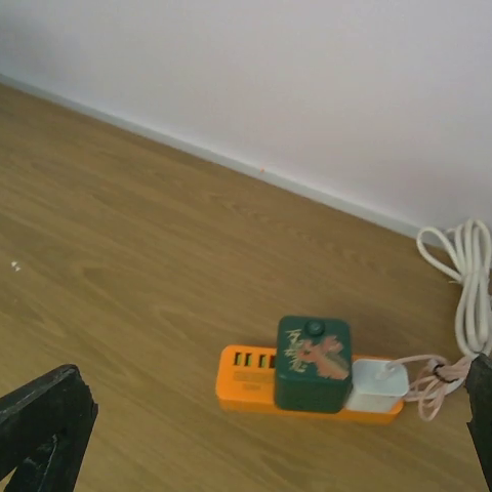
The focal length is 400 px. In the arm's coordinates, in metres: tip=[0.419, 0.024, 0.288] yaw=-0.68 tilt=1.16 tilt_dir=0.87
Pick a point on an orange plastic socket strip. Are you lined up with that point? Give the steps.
Orange plastic socket strip: at (251, 381)
Spot straight below the gripper: below the image
Gap right in the image ≈ -0.017 m
Gap up in the image ≈ 0.097 m
Image right, in the arm's axes = (cos(yaw), sin(yaw)) = (cos(-0.68), sin(-0.68)) = (0.778, -0.629)
Image up, in the arm's axes = (-sin(yaw), cos(yaw)) = (0.629, 0.778)
Move = gap right × image right + gap up × image up = -0.017 × (0.778, -0.629) + 0.097 × (0.629, 0.778) = (0.048, 0.086) m
New position = tip + move = (0.419, 0.024) + (0.048, 0.086) = (0.467, 0.110) m
Distance to move = √(0.048² + 0.086²) = 0.098 m
Lined up (within 0.02 m)? 0.098 ≥ 0.02, so no
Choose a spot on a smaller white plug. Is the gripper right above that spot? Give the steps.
Smaller white plug: at (377, 381)
Spot straight below the gripper: below the image
Gap right in the image ≈ 0.080 m
Gap up in the image ≈ 0.080 m
Image right, in the arm's axes = (cos(yaw), sin(yaw)) = (cos(-0.68), sin(-0.68)) = (0.778, -0.629)
Image up, in the arm's axes = (-sin(yaw), cos(yaw)) = (0.629, 0.778)
Move = gap right × image right + gap up × image up = 0.080 × (0.778, -0.629) + 0.080 × (0.629, 0.778) = (0.113, 0.012) m
New position = tip + move = (0.419, 0.024) + (0.113, 0.012) = (0.532, 0.036) m
Distance to move = √(0.113² + 0.012²) = 0.114 m
Lined up (within 0.02 m)? 0.114 ≥ 0.02, so no
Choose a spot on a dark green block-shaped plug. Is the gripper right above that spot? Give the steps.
Dark green block-shaped plug: at (313, 364)
Spot straight below the gripper: below the image
Gap right in the image ≈ 0.030 m
Gap up in the image ≈ 0.086 m
Image right, in the arm's axes = (cos(yaw), sin(yaw)) = (cos(-0.68), sin(-0.68)) = (0.778, -0.629)
Image up, in the arm's axes = (-sin(yaw), cos(yaw)) = (0.629, 0.778)
Move = gap right × image right + gap up × image up = 0.030 × (0.778, -0.629) + 0.086 × (0.629, 0.778) = (0.077, 0.048) m
New position = tip + move = (0.419, 0.024) + (0.077, 0.048) = (0.496, 0.072) m
Distance to move = √(0.077² + 0.048²) = 0.091 m
Lined up (within 0.02 m)? 0.091 ≥ 0.02, so no
